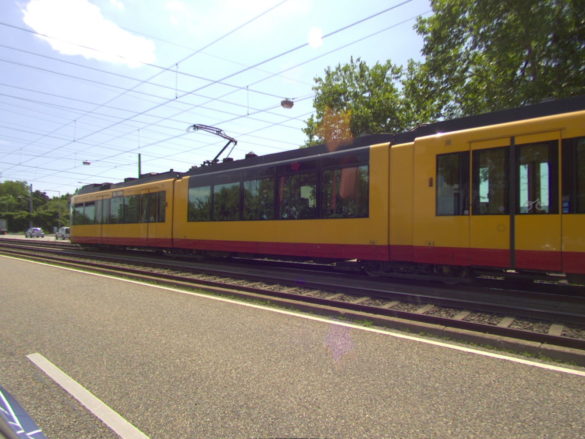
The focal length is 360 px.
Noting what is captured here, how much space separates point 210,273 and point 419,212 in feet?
21.9

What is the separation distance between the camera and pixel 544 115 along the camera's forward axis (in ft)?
22.4

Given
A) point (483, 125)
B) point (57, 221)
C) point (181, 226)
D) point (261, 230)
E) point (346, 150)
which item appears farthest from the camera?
point (57, 221)

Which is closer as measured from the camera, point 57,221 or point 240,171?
point 240,171

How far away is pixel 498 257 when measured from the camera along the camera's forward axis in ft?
23.5

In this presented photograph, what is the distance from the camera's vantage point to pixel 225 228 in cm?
1276

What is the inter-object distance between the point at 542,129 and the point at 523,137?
1.09 feet

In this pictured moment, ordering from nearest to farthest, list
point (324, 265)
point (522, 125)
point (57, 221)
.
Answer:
point (522, 125), point (324, 265), point (57, 221)

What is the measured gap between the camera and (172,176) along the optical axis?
50.4ft

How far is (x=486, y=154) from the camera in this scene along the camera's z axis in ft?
24.1

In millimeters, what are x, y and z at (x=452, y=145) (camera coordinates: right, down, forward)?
(3455, -1557, 7872)

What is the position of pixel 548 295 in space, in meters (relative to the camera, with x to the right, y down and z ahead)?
(5.02, 1.46, 7.16)

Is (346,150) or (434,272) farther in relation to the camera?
(346,150)

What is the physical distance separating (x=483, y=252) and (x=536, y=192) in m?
1.44

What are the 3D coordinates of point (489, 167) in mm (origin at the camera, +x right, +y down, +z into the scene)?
(3951, -1007, 7304)

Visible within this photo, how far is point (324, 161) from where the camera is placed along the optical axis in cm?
1000

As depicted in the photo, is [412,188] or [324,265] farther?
[324,265]

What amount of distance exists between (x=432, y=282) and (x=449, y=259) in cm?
95

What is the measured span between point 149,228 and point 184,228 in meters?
2.70

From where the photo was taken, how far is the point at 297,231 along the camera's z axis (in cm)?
1059

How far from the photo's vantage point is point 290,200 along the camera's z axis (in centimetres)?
1438

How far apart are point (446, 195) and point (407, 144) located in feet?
4.78

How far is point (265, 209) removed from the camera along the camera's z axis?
1244cm
